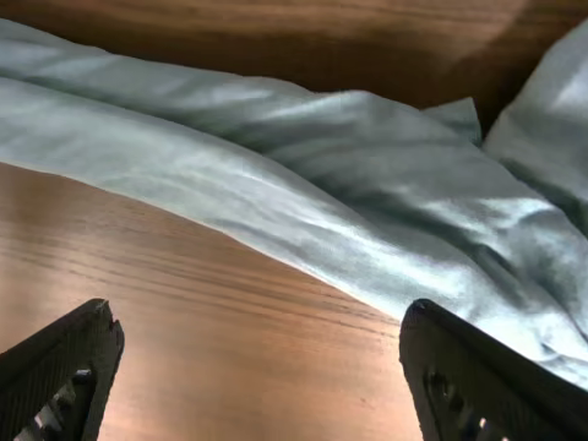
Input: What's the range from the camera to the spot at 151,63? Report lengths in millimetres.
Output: 198
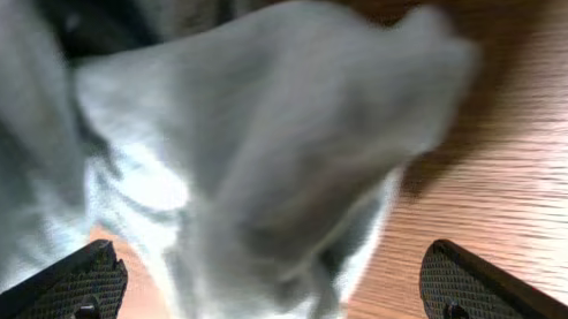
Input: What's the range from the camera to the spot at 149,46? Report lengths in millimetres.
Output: 87
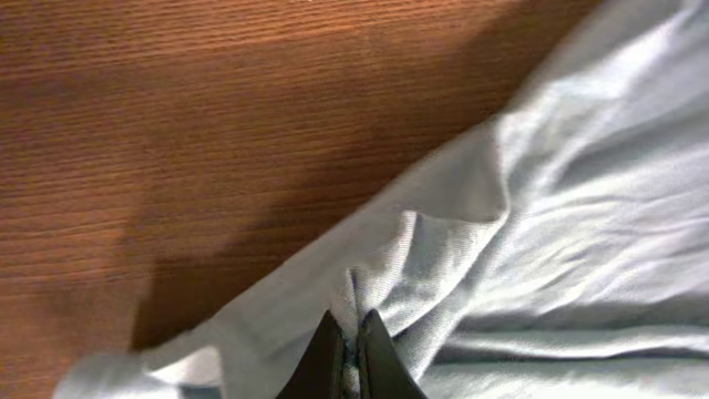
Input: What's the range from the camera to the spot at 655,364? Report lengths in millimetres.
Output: 179
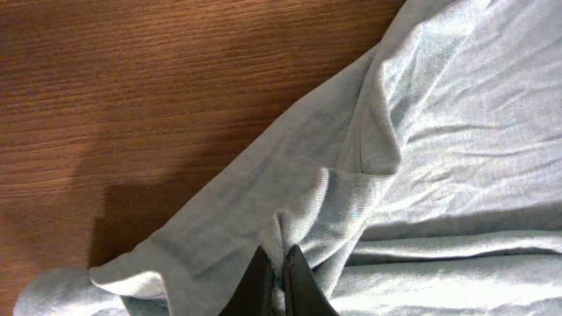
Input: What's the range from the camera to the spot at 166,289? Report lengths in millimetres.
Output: 157
